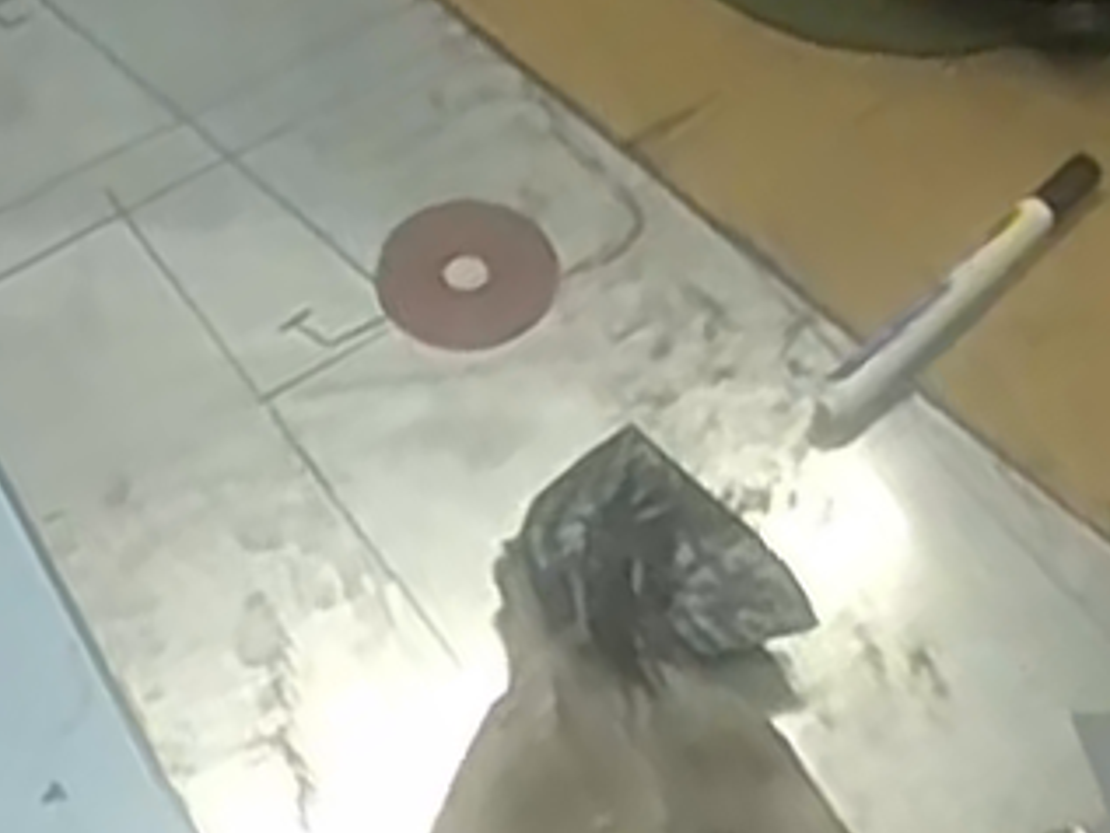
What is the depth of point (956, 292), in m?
0.735
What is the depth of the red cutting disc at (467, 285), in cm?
77.0
